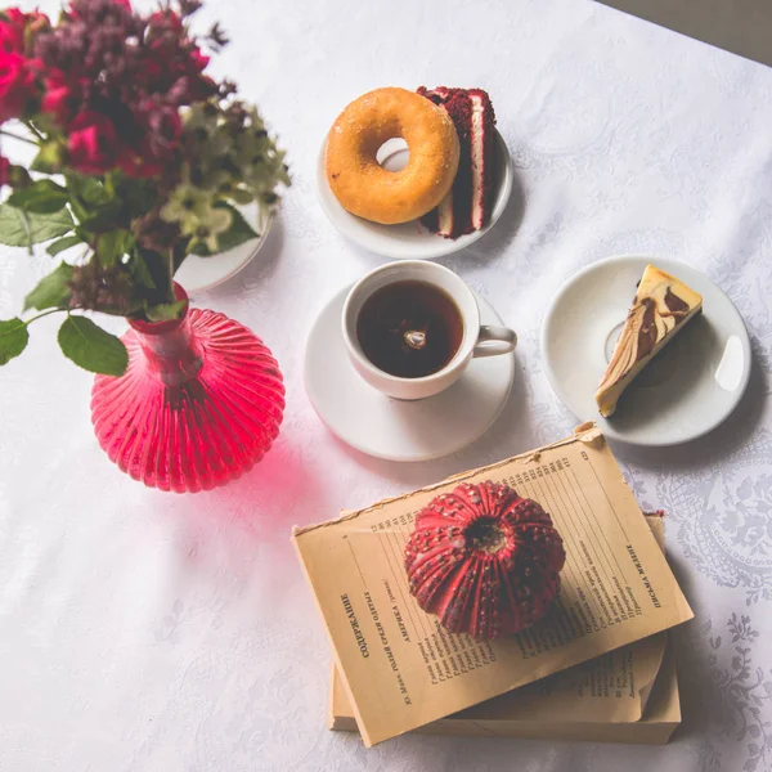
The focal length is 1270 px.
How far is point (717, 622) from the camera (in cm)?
81.6
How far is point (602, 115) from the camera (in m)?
0.91
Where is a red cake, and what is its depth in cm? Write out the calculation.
Position in the image: (470, 165)
Edges: (462, 234), (470, 89)
Size in pixels = sqrt((470 - 462)^2 + (234 - 89)^2) = 145 px
Physical size ≈ 10.0 cm
Depth = focal length * physical size / size in pixels = 1270 * 10.0 / 145 = 87.6 cm
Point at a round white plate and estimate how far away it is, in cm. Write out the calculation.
Position in the image: (668, 377)
Edges: (547, 313), (740, 395)
Size in pixels = sqrt((740 - 547)^2 + (395 - 313)^2) = 210 px
Physical size ≈ 14.1 cm
Depth = focal length * physical size / size in pixels = 1270 * 14.1 / 210 = 85.3 cm
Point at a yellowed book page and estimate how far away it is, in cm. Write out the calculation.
Position in the image: (463, 667)
Edges: (332, 643), (652, 539)
Size in pixels = sqrt((652 - 332)^2 + (643 - 539)^2) = 336 px
Physical size ≈ 20.3 cm
Depth = focal length * physical size / size in pixels = 1270 * 20.3 / 336 = 76.7 cm
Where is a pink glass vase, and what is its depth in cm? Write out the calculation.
Position in the image: (189, 402)
Edges: (104, 450), (272, 355)
Size in pixels = sqrt((272 - 104)^2 + (450 - 355)^2) = 193 px
Physical size ≈ 11.9 cm
Depth = focal length * physical size / size in pixels = 1270 * 11.9 / 193 = 78.3 cm
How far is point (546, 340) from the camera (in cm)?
85.0
